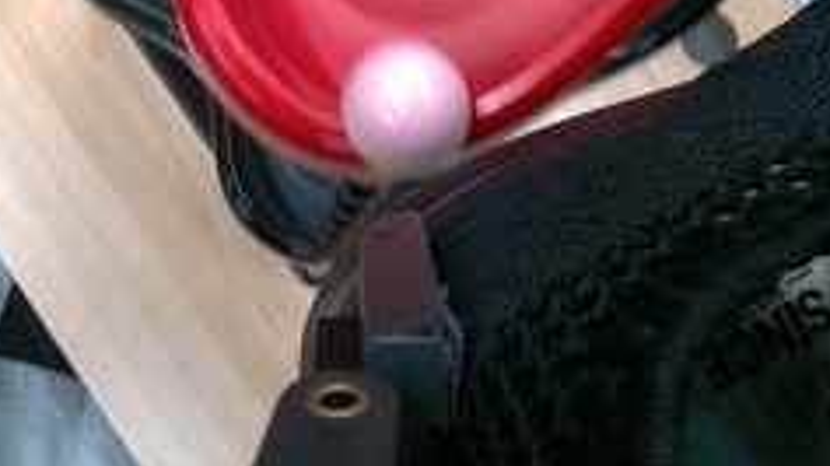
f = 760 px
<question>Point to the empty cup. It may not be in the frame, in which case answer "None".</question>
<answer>None</answer>
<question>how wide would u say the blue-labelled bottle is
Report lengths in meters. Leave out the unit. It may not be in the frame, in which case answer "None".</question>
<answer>None</answer>
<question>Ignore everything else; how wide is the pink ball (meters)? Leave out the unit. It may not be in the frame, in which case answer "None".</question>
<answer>0.033</answer>
